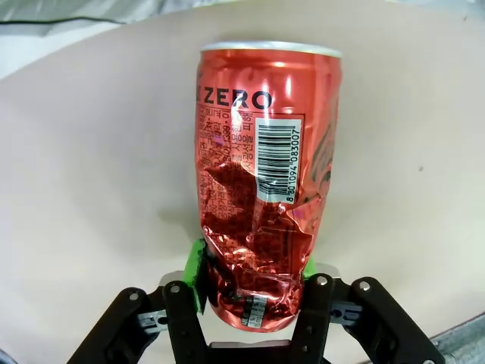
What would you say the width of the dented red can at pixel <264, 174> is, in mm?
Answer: Around 49 millimeters across.
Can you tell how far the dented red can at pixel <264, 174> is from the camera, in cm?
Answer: Maybe 9.1 centimeters.
